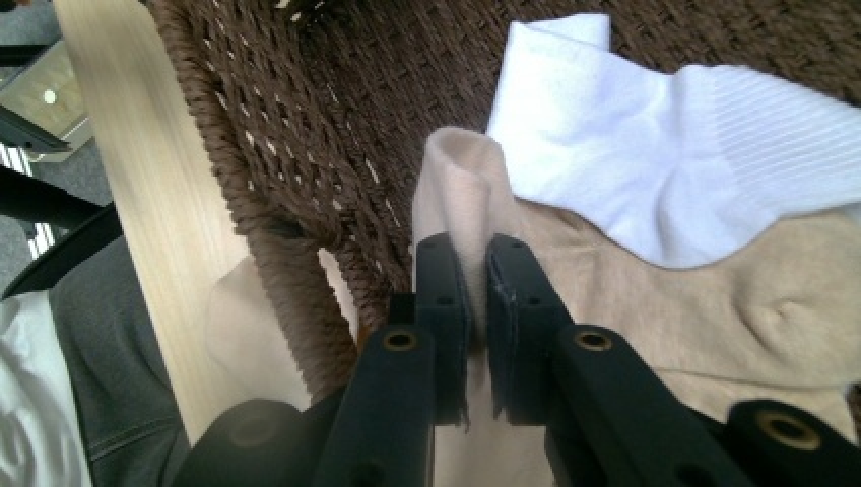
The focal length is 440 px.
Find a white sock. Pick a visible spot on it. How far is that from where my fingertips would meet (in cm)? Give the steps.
Where the fingertips would meet: pixel (464, 268), depth ≈ 11.2 cm
White sock: pixel (685, 157), depth ≈ 18.5 cm
Ahead = object depth − fingertip depth = 18.5 − 11.2 = 7.3 cm
Right of the fingertips ≈ 9.9 cm
Down from the fingertips ≈ -4.3 cm
Total distance = √(ahead² + right² + down²) = √(7.3² + 9.9² + (-4.3)²) = 13.0 cm
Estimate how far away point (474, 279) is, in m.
0.107
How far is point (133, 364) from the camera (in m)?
0.372
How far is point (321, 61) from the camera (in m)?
0.252
